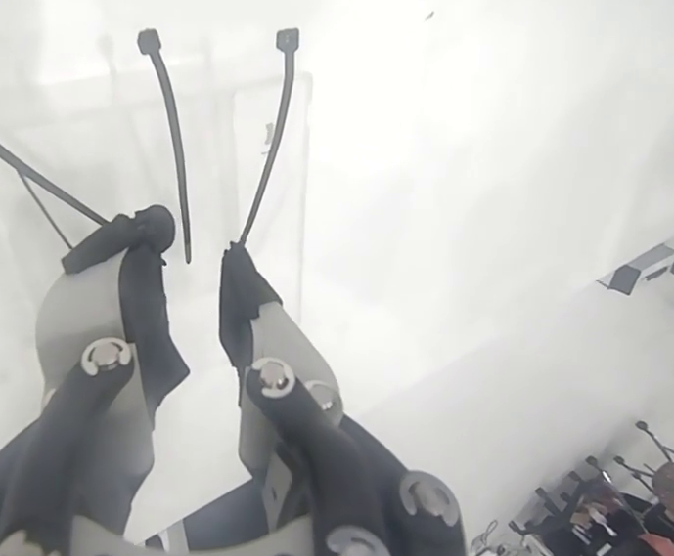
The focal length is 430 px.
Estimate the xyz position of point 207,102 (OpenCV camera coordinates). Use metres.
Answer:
(-0.045, -0.061, 0.142)

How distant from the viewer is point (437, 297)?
0.287m

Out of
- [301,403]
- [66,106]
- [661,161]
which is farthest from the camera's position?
[661,161]

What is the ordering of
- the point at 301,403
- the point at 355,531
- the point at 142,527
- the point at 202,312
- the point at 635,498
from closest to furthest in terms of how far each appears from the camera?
1. the point at 355,531
2. the point at 301,403
3. the point at 202,312
4. the point at 142,527
5. the point at 635,498

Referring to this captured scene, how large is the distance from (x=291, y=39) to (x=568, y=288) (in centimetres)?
32.9

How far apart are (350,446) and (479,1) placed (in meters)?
0.188

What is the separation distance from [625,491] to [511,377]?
85.60 inches

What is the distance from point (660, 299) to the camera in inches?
104.79

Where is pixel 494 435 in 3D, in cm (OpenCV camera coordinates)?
(70.7, 78.0, 254.0)

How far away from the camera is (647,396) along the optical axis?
3524mm

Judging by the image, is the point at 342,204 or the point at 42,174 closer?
the point at 42,174

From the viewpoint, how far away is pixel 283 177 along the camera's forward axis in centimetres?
17.7

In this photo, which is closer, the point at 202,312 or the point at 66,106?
the point at 66,106

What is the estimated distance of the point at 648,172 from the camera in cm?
35.5

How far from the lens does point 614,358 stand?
9.205ft

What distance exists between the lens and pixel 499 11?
0.678 ft

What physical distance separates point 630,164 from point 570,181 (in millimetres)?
54

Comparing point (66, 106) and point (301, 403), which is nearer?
point (301, 403)

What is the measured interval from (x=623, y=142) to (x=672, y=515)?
12.886 ft

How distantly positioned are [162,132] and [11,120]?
4.8cm

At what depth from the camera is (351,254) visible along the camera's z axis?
0.736 ft

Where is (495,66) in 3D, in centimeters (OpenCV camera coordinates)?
(6.4, -9.4, 22.1)

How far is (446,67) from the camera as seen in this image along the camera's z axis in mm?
204
